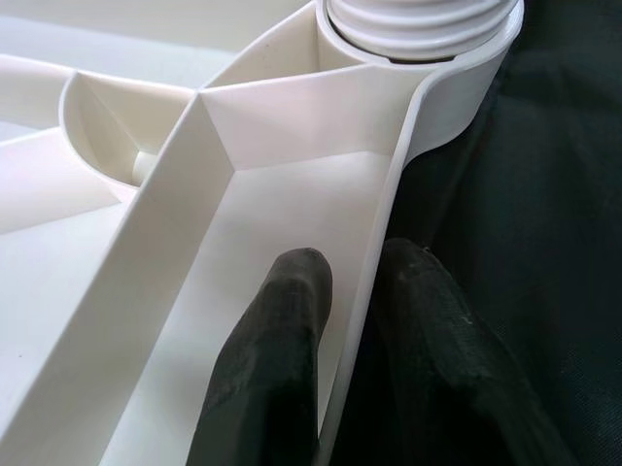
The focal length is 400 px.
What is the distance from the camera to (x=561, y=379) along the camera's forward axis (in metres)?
0.102

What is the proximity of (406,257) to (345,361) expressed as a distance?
0.024 m

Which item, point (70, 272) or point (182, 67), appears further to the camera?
point (182, 67)

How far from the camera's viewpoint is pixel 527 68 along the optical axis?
160mm

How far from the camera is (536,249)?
12.1 cm

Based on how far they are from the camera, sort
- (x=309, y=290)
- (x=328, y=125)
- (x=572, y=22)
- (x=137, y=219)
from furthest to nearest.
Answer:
(x=572, y=22), (x=328, y=125), (x=137, y=219), (x=309, y=290)

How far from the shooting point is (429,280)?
7.3cm

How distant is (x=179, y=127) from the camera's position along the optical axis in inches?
4.94

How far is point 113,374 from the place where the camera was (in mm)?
108

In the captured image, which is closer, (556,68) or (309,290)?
(309,290)

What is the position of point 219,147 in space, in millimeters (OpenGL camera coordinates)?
(-38, 32, -146)

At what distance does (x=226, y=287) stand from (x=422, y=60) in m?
0.091

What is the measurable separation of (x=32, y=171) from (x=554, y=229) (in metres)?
0.177

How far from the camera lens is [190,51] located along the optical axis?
0.187 metres

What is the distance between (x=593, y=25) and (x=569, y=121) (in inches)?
2.15

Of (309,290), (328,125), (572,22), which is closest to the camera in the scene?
(309,290)

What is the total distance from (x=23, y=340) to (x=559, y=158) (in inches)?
7.58

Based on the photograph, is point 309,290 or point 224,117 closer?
point 309,290

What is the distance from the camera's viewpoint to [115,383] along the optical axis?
108mm

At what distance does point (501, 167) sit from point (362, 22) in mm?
68

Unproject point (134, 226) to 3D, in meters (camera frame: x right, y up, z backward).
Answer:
(-0.052, 0.002, -0.109)

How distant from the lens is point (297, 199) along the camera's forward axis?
144 mm

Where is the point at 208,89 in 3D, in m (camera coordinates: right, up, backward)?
(-0.038, 0.048, -0.131)
